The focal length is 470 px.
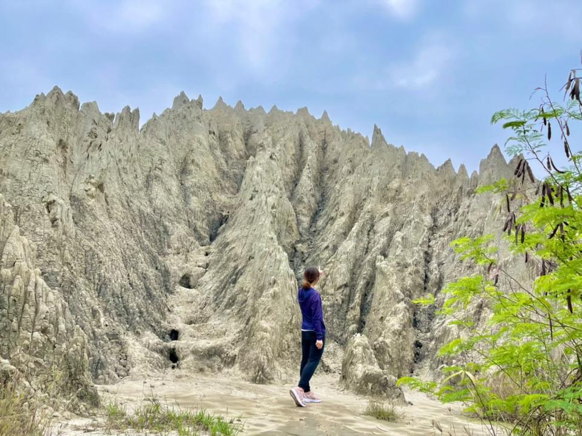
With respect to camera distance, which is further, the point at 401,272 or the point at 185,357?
the point at 401,272

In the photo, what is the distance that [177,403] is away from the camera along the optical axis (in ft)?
21.4

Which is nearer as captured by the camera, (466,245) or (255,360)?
(466,245)

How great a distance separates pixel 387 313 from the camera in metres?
15.4

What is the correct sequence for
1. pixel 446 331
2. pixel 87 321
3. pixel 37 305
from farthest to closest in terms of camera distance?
pixel 446 331 → pixel 87 321 → pixel 37 305

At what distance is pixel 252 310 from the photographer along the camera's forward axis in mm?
13795

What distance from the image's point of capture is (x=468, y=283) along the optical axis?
15.6 ft

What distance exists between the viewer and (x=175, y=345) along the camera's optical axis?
510 inches

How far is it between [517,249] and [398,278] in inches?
483

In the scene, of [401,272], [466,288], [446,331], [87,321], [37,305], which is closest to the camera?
[466,288]

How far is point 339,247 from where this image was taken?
18641 millimetres

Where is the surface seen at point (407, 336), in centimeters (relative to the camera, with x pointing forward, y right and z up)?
(1503, 371, -377)

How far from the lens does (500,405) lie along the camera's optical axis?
464 centimetres

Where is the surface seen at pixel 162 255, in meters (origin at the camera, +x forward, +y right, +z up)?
(16.23, -4.41, -1.29)

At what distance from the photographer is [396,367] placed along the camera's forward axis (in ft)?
46.4

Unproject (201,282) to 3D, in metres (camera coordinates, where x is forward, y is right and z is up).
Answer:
(16.03, -3.05, -2.19)

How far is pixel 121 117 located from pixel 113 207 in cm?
453

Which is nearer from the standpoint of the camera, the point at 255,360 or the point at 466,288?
the point at 466,288

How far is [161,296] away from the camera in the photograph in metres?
14.5

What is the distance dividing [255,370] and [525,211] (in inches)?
339

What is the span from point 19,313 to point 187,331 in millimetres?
6828

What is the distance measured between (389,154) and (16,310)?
17.9m

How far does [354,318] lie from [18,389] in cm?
1247
